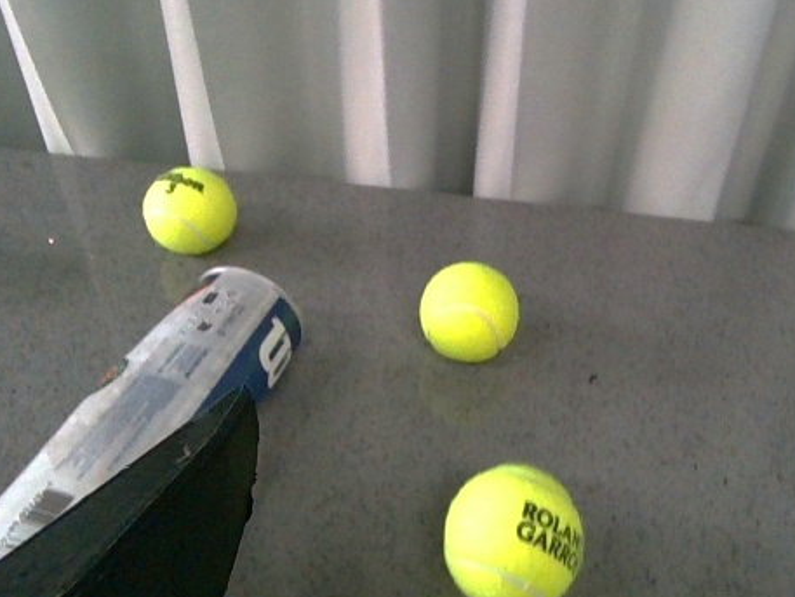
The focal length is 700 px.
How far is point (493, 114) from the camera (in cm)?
61.7
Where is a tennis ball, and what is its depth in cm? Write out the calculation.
Pixel: (512, 521)
Edges: (444, 540), (583, 540)
Apparent span = 583 − 444 = 139 px
True span ≈ 6.4 cm
Distance from the camera = focal length × true span ÷ apparent span = 700 × 6.4 ÷ 139 = 32.2 cm
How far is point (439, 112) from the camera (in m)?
0.645
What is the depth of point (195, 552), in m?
0.082
